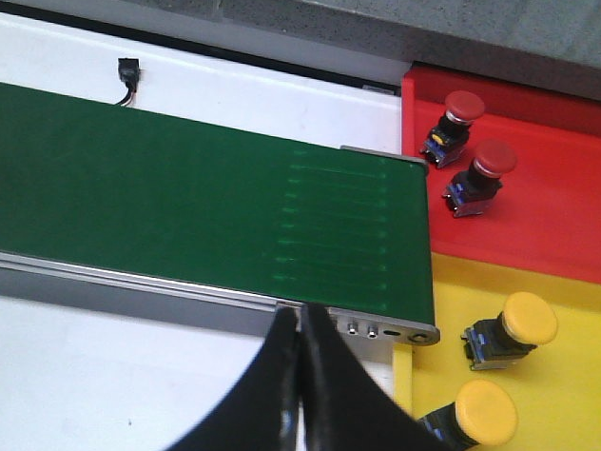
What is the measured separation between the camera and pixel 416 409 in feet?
1.154

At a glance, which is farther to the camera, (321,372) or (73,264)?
(73,264)

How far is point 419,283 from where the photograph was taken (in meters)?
0.338

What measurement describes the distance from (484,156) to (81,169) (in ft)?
1.075

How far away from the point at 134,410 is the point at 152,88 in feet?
1.088

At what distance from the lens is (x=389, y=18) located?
18.78 inches

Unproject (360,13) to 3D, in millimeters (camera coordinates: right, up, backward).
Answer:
(61, 215, -475)

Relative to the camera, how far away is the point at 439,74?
1.715 ft

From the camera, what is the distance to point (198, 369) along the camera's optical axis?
1.148 ft

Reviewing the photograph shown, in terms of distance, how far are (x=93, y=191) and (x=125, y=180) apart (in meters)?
0.023

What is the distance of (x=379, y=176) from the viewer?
0.388 m

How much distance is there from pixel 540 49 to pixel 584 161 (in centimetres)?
14.0

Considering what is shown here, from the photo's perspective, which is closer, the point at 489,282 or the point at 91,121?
the point at 91,121

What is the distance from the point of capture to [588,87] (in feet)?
1.655

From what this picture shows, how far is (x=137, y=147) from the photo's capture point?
14.48 inches

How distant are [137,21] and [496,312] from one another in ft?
1.592

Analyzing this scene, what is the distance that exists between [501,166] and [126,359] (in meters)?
0.339

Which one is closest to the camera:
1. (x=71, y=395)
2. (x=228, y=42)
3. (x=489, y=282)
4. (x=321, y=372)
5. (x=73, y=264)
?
(x=321, y=372)

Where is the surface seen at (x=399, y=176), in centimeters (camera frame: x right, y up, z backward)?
(8.3, 4.1, -39.1)

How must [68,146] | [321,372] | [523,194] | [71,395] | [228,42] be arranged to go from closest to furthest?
1. [321,372]
2. [71,395]
3. [68,146]
4. [523,194]
5. [228,42]

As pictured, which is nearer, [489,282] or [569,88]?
[489,282]

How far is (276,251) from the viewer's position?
33.5 centimetres

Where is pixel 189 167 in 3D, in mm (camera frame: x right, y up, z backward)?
(-87, 45, -365)
